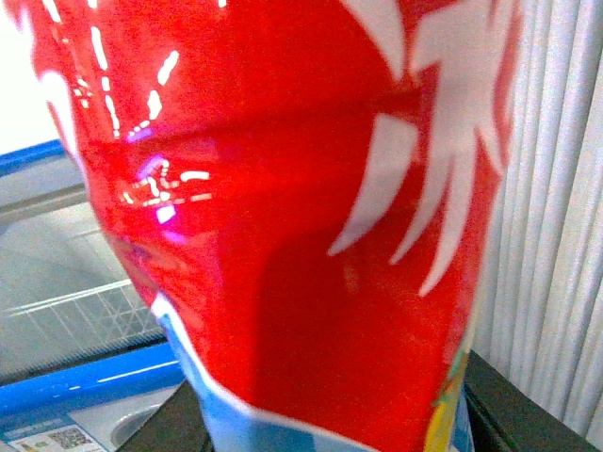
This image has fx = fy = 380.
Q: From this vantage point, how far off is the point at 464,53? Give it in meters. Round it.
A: Close to 0.06 m.
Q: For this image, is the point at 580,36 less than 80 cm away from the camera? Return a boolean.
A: true
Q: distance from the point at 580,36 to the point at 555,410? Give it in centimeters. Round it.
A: 53 cm or so.
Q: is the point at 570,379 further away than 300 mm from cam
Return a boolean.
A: true
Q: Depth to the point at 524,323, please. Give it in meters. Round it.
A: Depth: 0.57 m.
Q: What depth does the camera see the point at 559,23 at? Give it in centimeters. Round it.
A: That's 34 cm.
